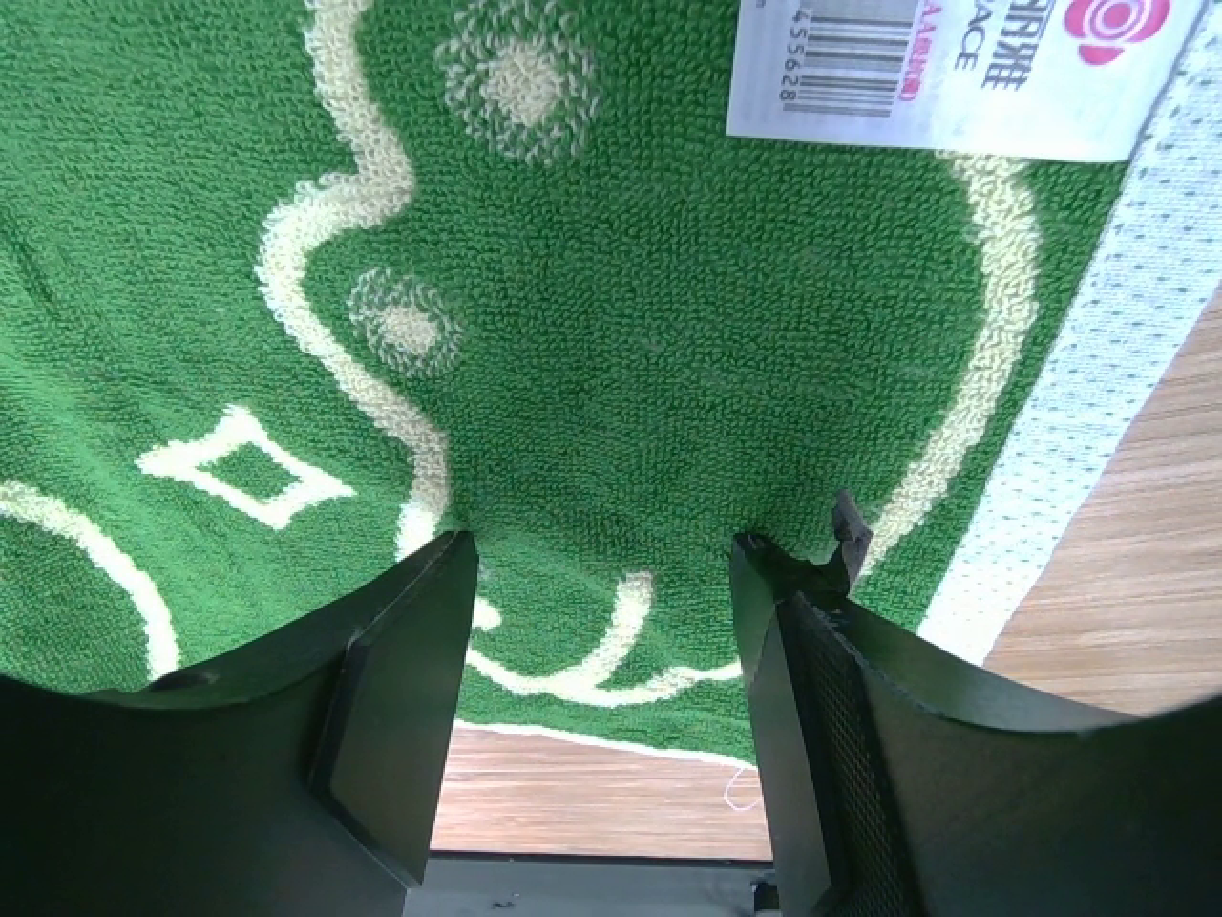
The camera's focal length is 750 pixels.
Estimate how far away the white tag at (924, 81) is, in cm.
8.5
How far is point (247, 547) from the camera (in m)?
0.177
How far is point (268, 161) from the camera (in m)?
0.109
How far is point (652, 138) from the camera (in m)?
0.098
